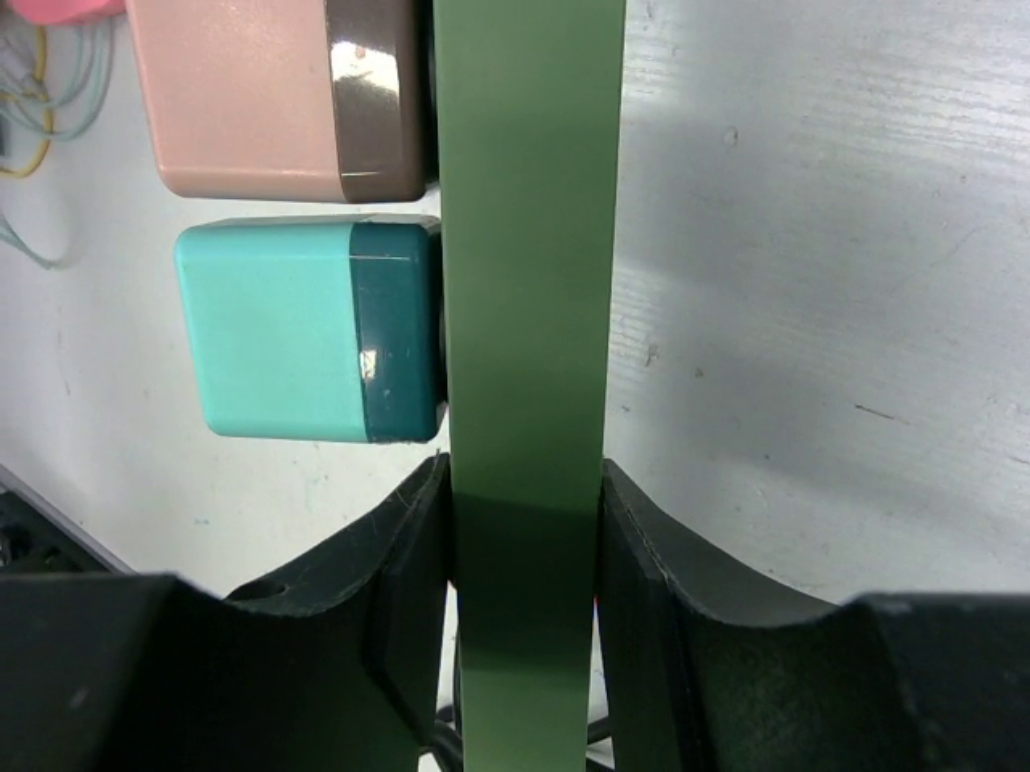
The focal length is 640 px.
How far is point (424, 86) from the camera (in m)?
0.10
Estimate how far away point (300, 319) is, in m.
0.11
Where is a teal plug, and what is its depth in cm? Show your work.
Position in the image: (313, 314)
Opposite edges: (187, 329), (438, 329)
Size in the image = 438 - 187 = 251 px
Physical size: about 4.5 cm
Depth = focal length * physical size / size in the image = 640 * 4.5 / 251 = 11.5 cm
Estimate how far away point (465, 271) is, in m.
0.10
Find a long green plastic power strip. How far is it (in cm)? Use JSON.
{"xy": [527, 68], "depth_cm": 9.1}
